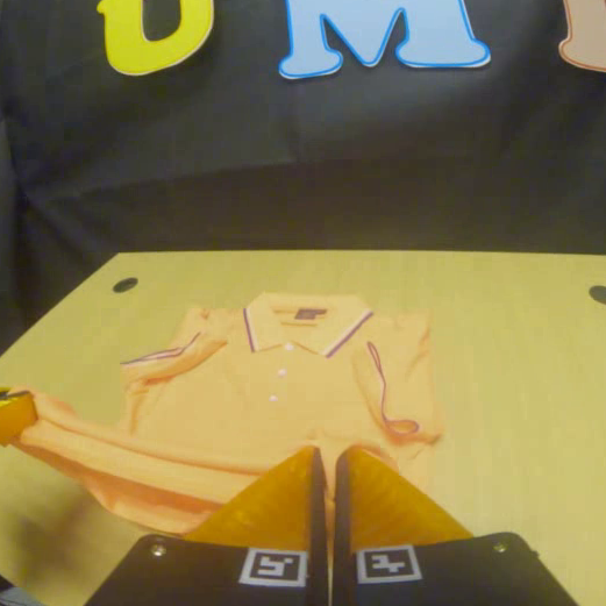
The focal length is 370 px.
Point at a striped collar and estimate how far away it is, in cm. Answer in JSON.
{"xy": [311, 322], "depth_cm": 47.9}
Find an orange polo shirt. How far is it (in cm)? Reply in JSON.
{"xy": [285, 375], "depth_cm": 40.9}
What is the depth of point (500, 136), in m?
0.522
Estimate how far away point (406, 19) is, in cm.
44.0
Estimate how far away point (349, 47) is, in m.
0.490
